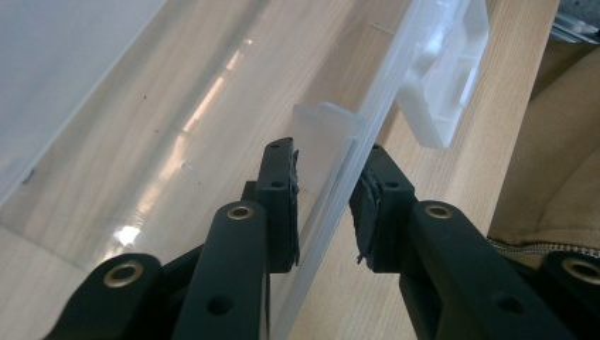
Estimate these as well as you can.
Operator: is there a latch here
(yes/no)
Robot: yes
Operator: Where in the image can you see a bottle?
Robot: I don't see the bottle anywhere in the frame.
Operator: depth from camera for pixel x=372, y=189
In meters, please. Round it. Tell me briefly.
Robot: Pixel x=372, y=189 sits about 0.09 meters away.
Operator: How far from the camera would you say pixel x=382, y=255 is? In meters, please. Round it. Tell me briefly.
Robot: Estimated at 0.09 meters.
